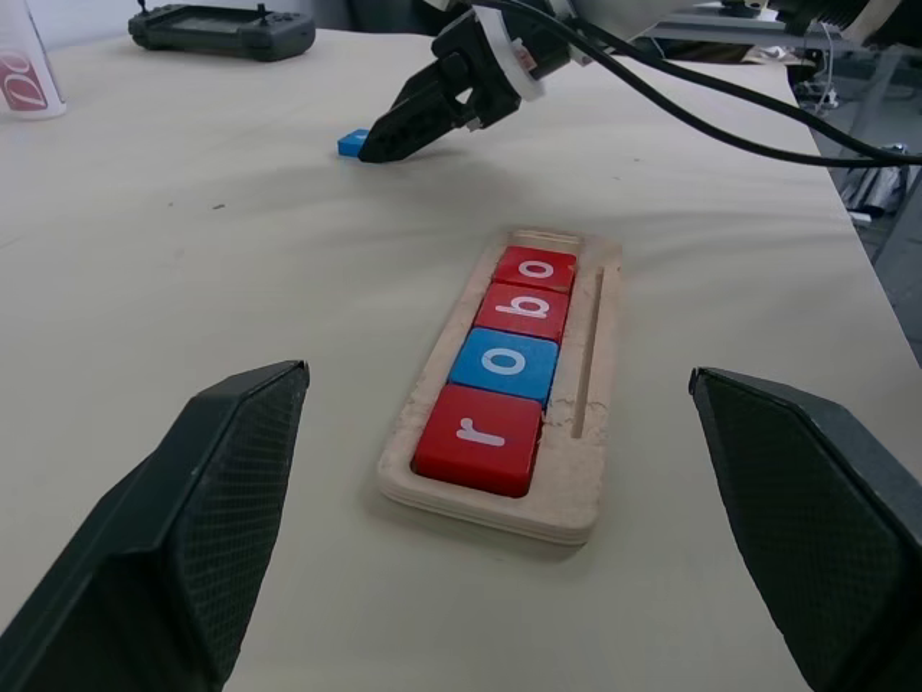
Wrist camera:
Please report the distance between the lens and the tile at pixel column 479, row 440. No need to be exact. Approximately 16 centimetres.
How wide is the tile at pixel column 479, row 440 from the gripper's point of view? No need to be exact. Approximately 3 centimetres.
